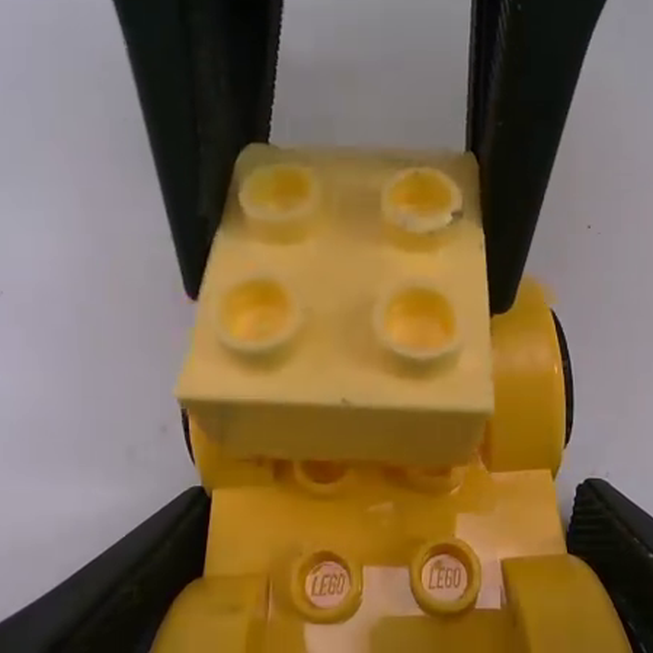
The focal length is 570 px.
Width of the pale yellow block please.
About 3.3 cm.
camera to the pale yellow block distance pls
About 6.4 cm.
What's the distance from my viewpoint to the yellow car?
About 8.3 cm.
